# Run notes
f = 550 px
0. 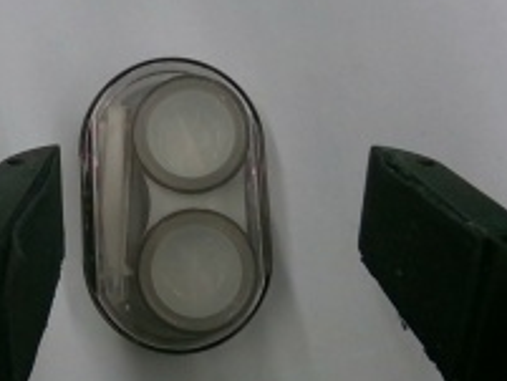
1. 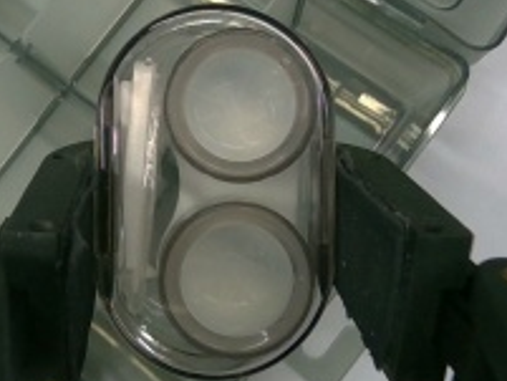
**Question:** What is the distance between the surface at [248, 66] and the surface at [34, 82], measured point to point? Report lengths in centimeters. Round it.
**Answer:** approx. 10 cm

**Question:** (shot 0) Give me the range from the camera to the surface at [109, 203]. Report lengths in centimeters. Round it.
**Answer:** approx. 12 cm

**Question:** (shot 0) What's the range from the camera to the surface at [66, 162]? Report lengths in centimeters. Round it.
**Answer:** approx. 13 cm

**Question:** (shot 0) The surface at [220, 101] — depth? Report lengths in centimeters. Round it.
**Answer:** approx. 12 cm

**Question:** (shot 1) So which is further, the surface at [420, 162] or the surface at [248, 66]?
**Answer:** the surface at [420, 162]

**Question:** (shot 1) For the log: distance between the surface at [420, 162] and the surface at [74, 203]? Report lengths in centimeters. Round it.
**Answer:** approx. 13 cm

